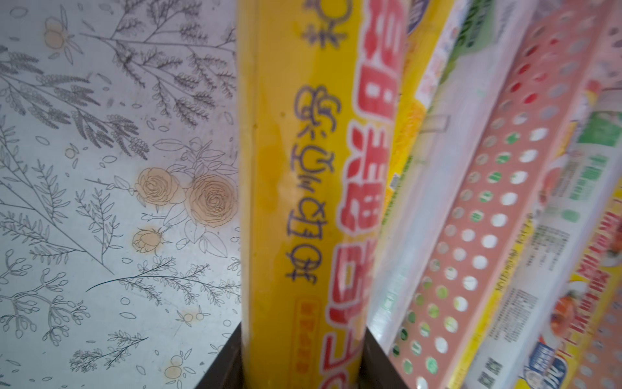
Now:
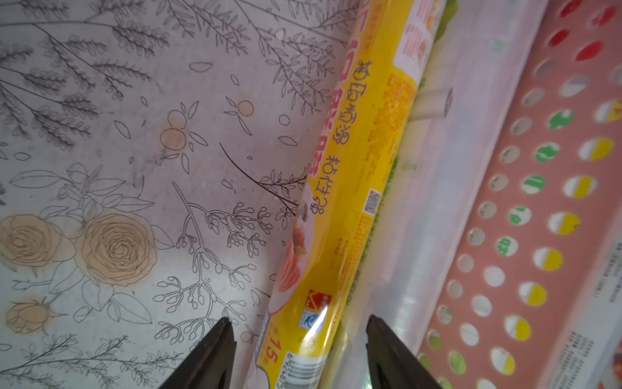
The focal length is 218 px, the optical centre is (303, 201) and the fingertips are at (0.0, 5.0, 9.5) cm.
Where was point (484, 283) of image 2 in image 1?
[462, 241]
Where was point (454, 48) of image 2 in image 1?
[452, 91]
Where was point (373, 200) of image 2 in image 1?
[395, 181]
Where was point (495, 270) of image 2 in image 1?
[469, 232]
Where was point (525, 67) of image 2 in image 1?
[495, 103]
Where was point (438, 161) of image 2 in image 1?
[438, 160]
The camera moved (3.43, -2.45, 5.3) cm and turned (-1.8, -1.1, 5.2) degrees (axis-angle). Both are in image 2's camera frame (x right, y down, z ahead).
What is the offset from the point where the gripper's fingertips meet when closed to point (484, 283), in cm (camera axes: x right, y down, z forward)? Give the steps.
Match in image 1: (462, 241)
Lens distortion: small
Corrected for the turn = (462, 241) rotated by (1.8, 1.1, -5.2) degrees = (471, 220)
Parallax in y = 220 - 283 = -63 px
Pixels from centre = 220 - 201 = 19 px
Depth = (focal length × move down - pixels from centre × move ahead) / parallax = (218 × (-2.45) - 19 × 5.3) / (-63) = (-534.1 - 100.7) / (-63) = -634.8 / (-63) = 10.1 cm
Right of the camera ≈ 8.4 cm
Down from the camera ≈ 3.6 cm
From the fingertips = (right, down, depth) - fingertips = (8.4, 3.6, 10.1) - (0.0, 5.0, 9.5) = (8.4, -1.4, 0.6) cm
Between the fingers? no
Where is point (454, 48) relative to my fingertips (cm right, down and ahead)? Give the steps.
Match in image 1: (452, 91)
Lens distortion: small
Corrected for the turn = (452, 91) rotated by (1.8, 1.1, -5.2) degrees = (450, 67)
Parallax in y = 67 - 48 = 19 px
Pixels from centre = 67 - 201 = -134 px
Depth = (focal length × move down - pixels from centre × move ahead) / parallax = (218 × (-2.45) - (-134) × 5.3) / 19 = (-534.1 - (-710.2)) / 19 = 176.1 / 19 = 9.3 cm
Right of the camera ≈ 6.5 cm
Down from the camera ≈ -6.1 cm
From the fingertips = (right, down, depth) - fingertips = (6.5, -6.1, 9.3) - (0.0, 5.0, 9.5) = (6.5, -11.1, -0.2) cm
Between the fingers? no
